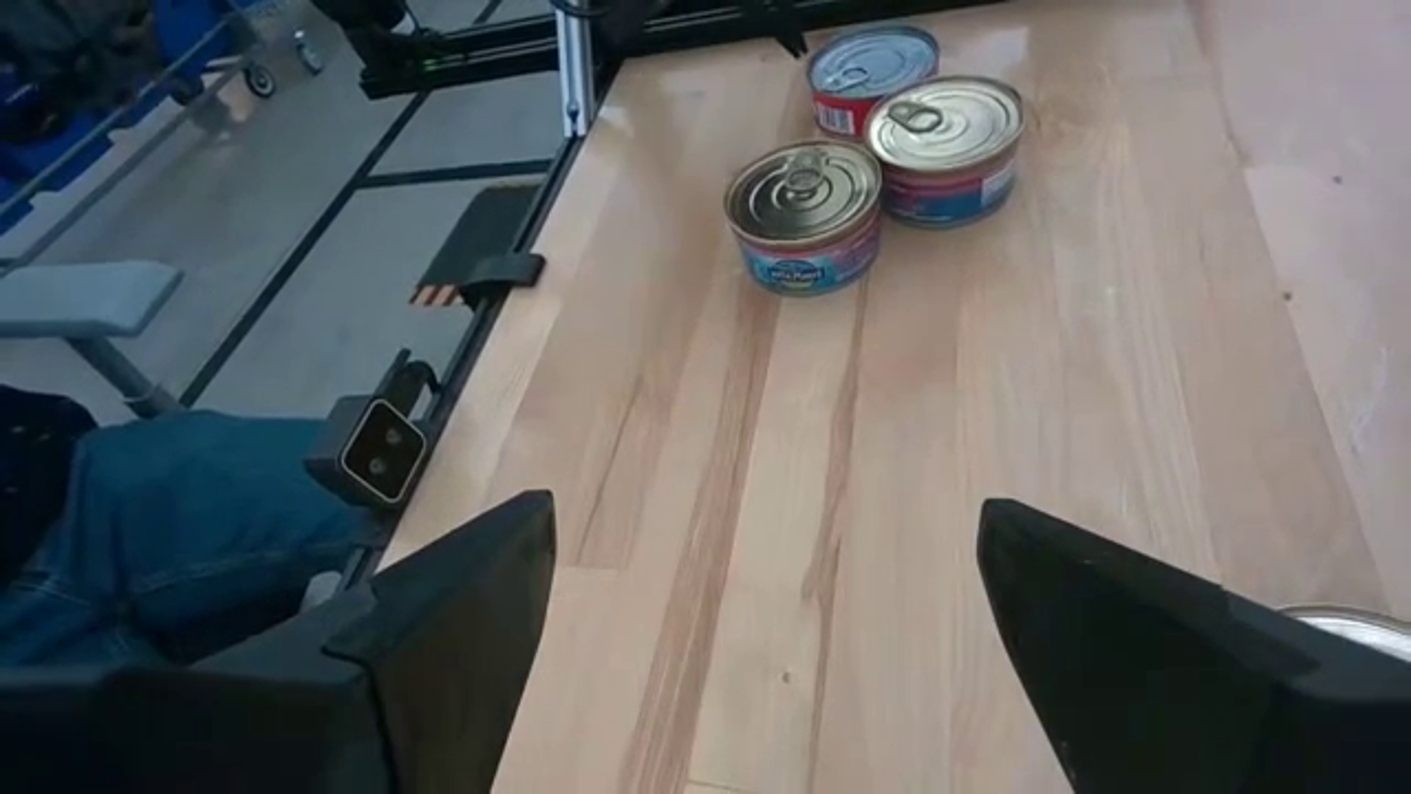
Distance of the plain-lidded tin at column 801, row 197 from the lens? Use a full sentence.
The plain-lidded tin at column 801, row 197 is at a depth of 15.1in.
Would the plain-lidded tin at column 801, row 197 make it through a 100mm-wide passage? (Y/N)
Y
